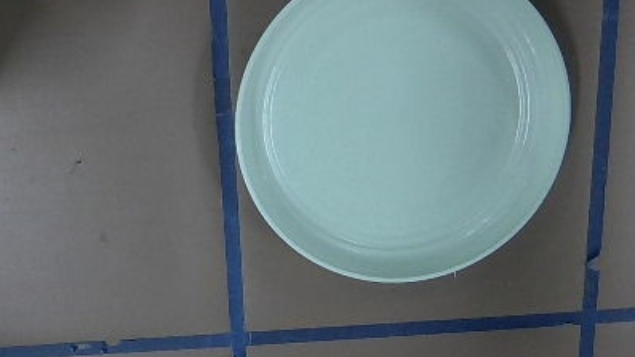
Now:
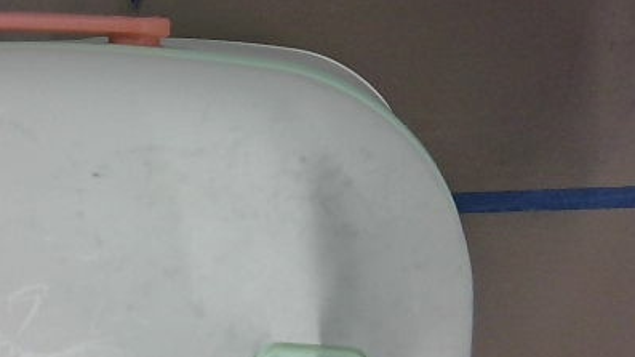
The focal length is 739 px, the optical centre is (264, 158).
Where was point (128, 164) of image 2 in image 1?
out of view
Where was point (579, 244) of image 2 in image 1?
[135, 15]
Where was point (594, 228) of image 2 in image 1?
[144, 2]
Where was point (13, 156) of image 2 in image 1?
out of view
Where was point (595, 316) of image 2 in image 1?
[154, 73]
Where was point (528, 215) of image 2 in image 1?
out of view
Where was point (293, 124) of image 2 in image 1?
out of view
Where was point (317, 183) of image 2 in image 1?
out of view
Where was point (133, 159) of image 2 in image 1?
out of view
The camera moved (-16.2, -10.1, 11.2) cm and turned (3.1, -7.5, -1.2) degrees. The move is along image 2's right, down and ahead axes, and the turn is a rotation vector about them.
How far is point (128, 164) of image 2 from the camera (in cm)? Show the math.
In image 1: out of view, so can't triangulate
Depth by eye ≈ 16.3 cm
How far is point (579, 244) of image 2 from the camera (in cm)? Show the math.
In image 1: (135, 15)
Lens distortion: small
Corrected for the turn = (135, 15) rotated by (-3.1, 7.5, 1.2) degrees = (236, 56)
Shift in x = 236 - 579 = -343 px
Pixels from centre = 236 - 264 = -28 px
Depth = (focal length * move right - pixels from centre * move ahead) / shift = (739 * (-16.2) - (-28) * 11.2) / (-343) = (-11971.8 - (-313.6)) / (-343) = -11658.2 / (-343) = 34.0 cm
